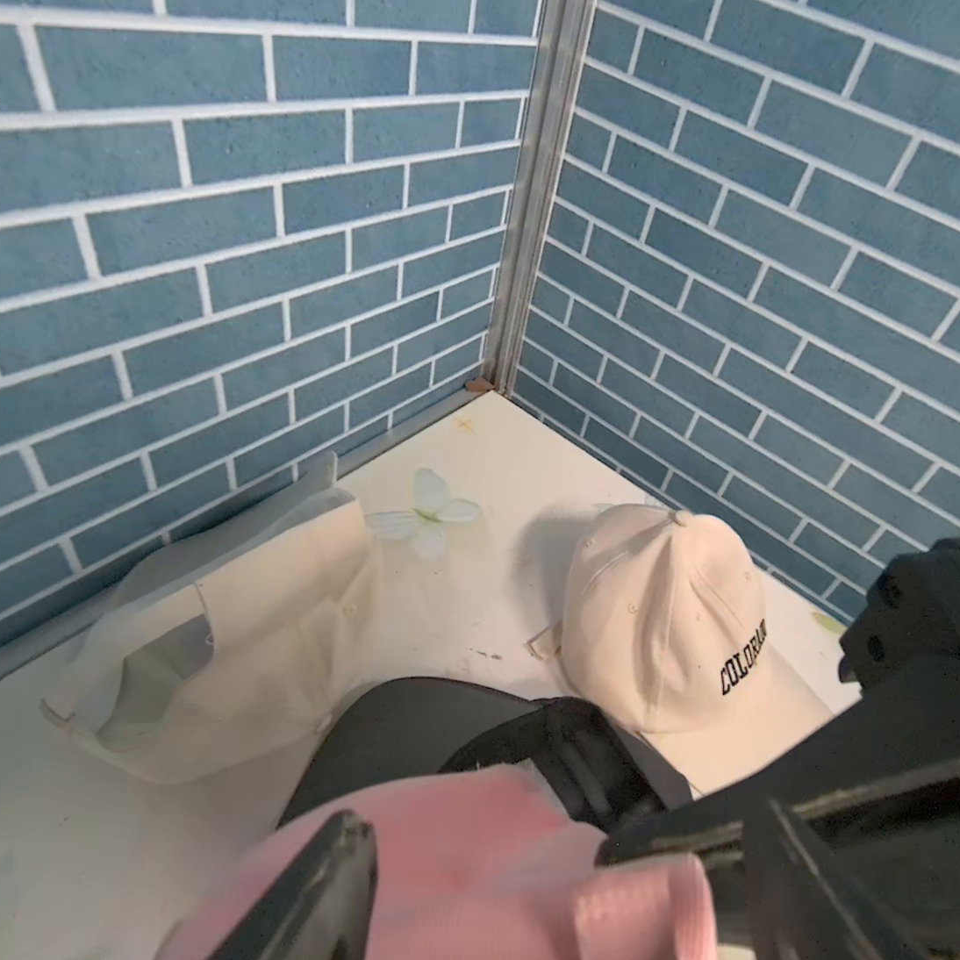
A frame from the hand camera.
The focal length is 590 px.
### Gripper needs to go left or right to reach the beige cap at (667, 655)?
right

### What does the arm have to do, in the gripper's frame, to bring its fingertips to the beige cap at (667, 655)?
8.5cm to the right, 22.8cm down and 28.3cm forward

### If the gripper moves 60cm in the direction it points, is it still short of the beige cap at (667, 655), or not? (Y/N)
N

